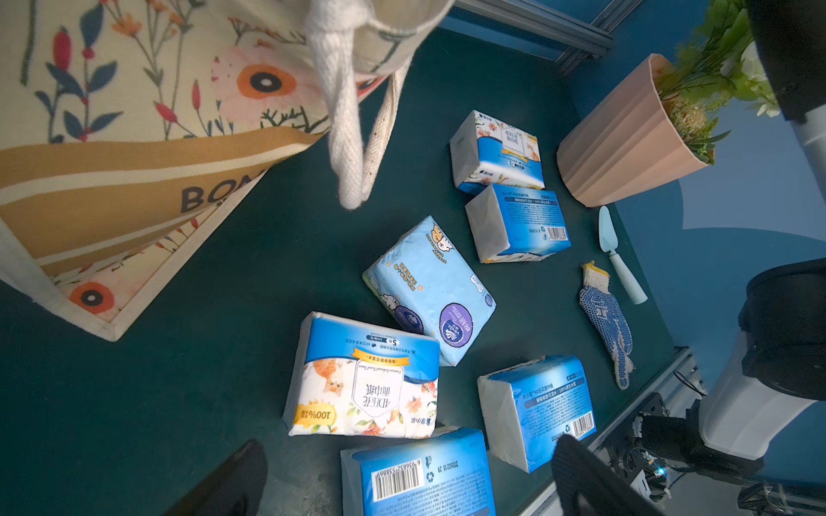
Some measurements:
Counting only the direction the gripper points, the purple circle at (x=454, y=321) is ahead of the jaw tips by 0.19 m.
Counting only the direction the gripper points, the tissue pack at (x=534, y=398) is ahead of the jaw tips by 0.17 m.
Counting only the direction the gripper points, the canvas bag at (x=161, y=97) is ahead of the jaw tips by 0.08 m.
The left/right gap between the gripper fingers and the tissue pack at (x=534, y=398) measures 0.14 m to the right.
The left/right gap between the gripper fingers and the purple circle at (x=454, y=321) measures 0.05 m to the right.
In the plane normal to the approach direction, the tool must move to align with the canvas bag by 0.11 m to the left and 0.09 m up.
